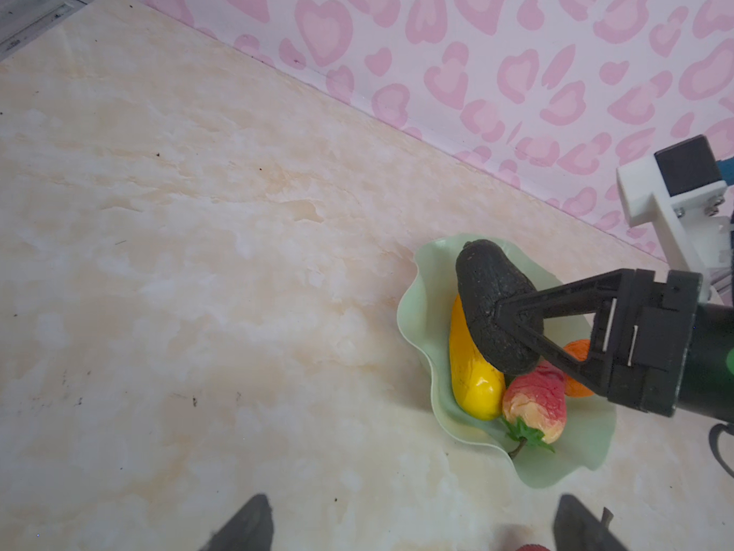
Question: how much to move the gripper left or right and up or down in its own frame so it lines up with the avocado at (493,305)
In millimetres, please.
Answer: 61mm to the right and 26mm down

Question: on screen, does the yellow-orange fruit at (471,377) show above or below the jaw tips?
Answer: above

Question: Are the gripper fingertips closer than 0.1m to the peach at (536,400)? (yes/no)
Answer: no

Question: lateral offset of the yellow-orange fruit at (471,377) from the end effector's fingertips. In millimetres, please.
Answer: 53mm to the right

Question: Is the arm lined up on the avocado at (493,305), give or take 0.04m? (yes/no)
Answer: no

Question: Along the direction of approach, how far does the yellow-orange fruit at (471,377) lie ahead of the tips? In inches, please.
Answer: ~7.4in

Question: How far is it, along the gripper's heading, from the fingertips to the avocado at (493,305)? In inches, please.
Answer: ~6.7in

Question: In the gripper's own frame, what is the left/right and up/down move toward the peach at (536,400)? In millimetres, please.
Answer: 100mm to the right and 100mm down

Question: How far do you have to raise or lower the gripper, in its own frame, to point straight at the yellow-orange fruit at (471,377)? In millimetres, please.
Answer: 99mm down

